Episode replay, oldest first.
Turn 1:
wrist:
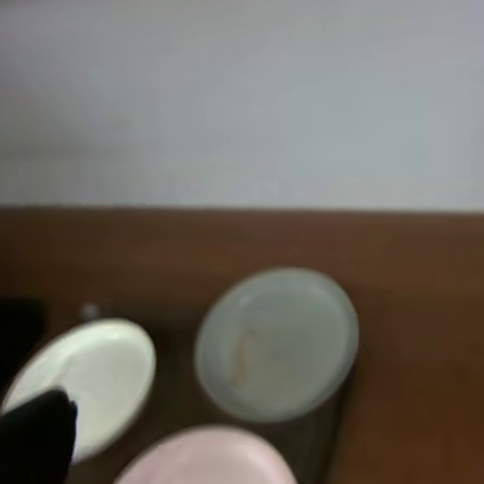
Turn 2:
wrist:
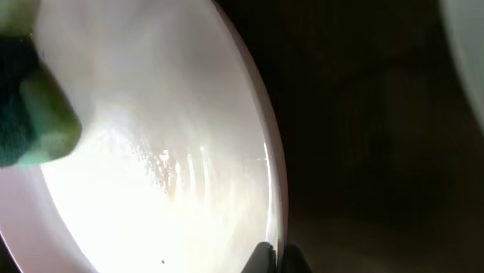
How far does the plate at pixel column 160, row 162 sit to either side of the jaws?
left 46 mm
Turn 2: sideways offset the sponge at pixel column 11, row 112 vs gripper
left 121 mm
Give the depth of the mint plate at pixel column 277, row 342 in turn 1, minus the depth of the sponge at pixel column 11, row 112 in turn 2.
386 mm
